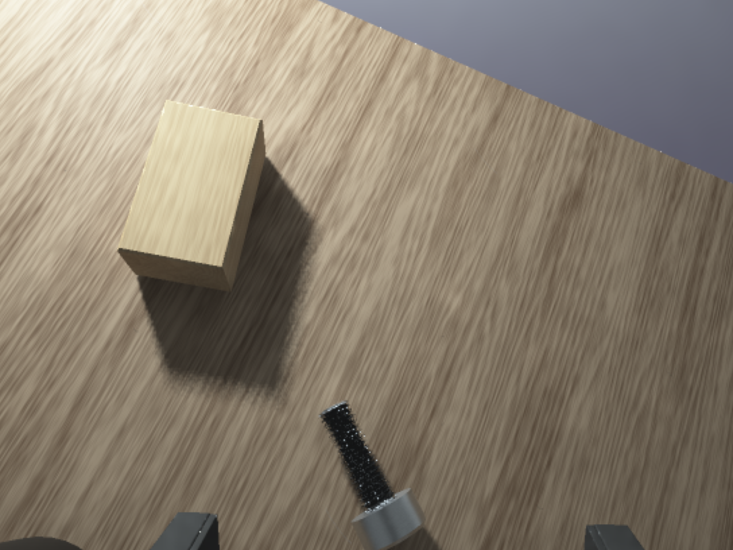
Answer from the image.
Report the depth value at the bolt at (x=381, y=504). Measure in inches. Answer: approximately 12.2 inches
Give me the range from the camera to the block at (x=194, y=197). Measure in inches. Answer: approximately 13.6 inches
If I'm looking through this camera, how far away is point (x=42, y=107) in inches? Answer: approximately 15.8 inches
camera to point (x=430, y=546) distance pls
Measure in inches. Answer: approximately 13.0 inches
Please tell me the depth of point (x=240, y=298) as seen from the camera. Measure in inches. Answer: approximately 14.6 inches
